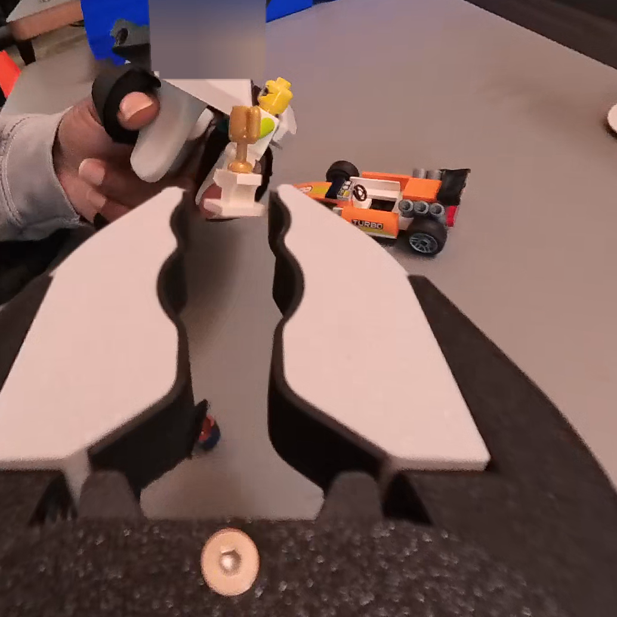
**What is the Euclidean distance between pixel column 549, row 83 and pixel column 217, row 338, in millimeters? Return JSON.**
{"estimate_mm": 309}

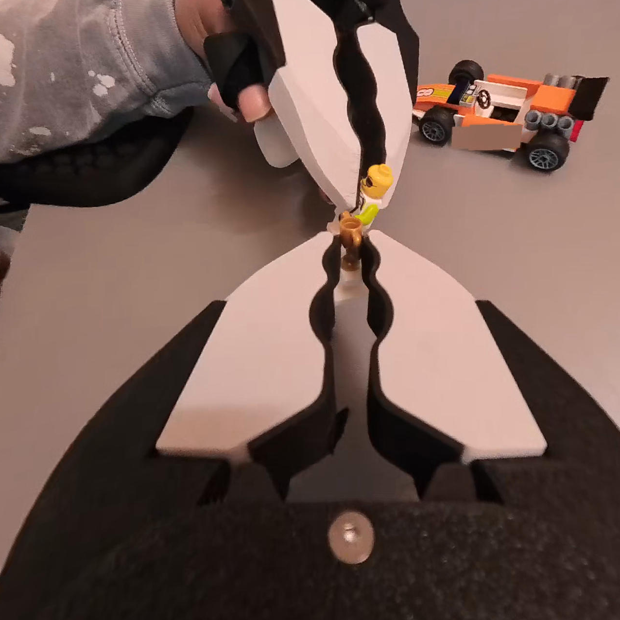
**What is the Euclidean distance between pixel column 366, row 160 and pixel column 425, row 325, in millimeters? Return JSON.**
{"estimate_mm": 91}

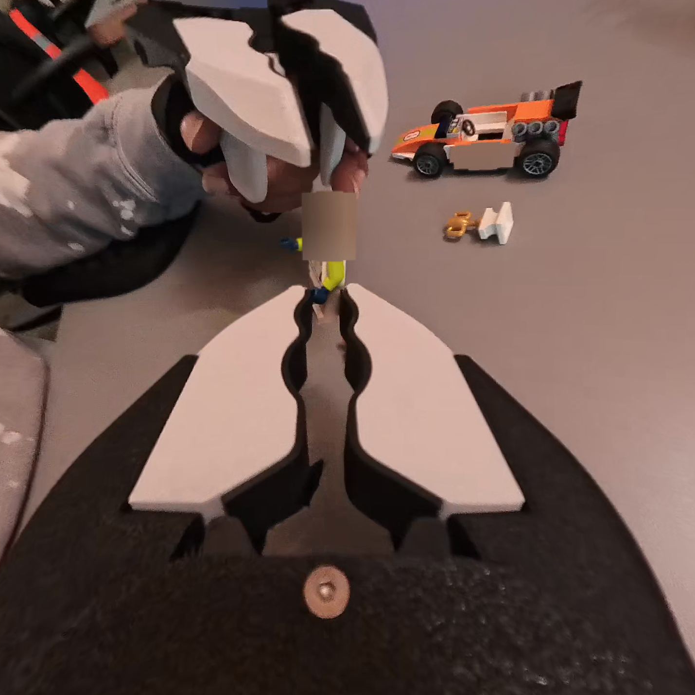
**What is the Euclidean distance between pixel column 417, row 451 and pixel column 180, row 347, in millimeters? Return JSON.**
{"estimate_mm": 217}

